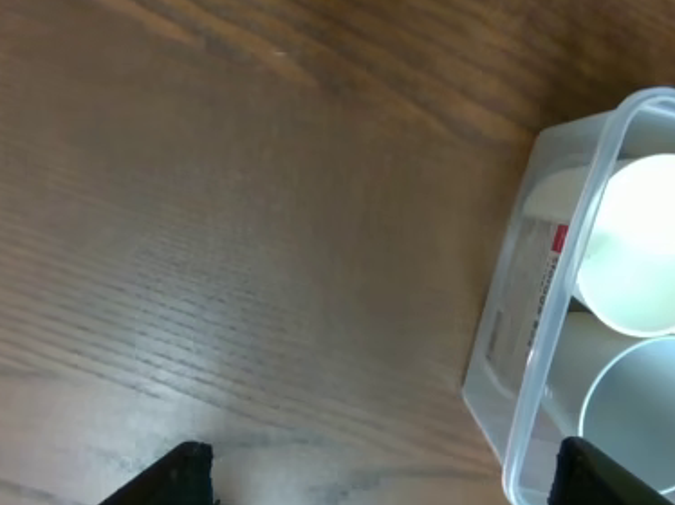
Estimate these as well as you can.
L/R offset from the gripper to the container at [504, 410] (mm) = 61 to the right
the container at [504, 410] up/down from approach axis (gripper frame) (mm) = 104 down
